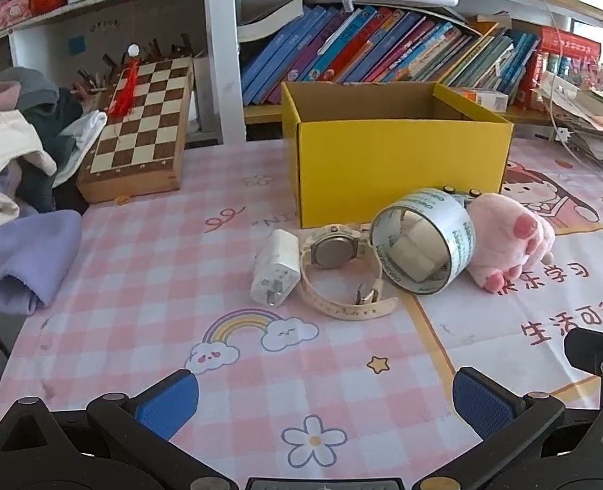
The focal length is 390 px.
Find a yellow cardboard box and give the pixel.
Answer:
(400, 161)

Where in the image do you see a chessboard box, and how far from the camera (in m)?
(141, 124), 0.525 m

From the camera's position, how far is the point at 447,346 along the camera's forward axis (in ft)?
0.916

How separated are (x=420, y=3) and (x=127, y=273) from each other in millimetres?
618

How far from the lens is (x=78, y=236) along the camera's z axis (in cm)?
38.7

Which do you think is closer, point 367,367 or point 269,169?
point 367,367

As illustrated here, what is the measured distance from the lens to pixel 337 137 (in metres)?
0.365

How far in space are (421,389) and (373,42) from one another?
638mm

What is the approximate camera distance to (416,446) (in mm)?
214

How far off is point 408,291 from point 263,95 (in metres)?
0.516

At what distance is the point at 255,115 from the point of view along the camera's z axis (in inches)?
26.09

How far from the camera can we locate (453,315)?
30.7 centimetres

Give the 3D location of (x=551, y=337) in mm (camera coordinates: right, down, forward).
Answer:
(210, 74, 276)

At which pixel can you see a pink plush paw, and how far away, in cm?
(509, 243), 30.0 cm

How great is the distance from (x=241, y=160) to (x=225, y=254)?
0.245m

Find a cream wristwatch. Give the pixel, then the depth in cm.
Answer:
(344, 266), 36.4 cm

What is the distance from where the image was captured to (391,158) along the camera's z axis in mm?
383

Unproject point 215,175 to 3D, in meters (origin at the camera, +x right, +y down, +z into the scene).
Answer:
(-0.124, -0.101, 0.550)

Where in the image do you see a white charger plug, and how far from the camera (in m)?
[276,267], 0.302 m

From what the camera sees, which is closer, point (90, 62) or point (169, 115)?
point (169, 115)

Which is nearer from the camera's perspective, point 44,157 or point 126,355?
point 126,355

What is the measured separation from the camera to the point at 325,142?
36.7 centimetres
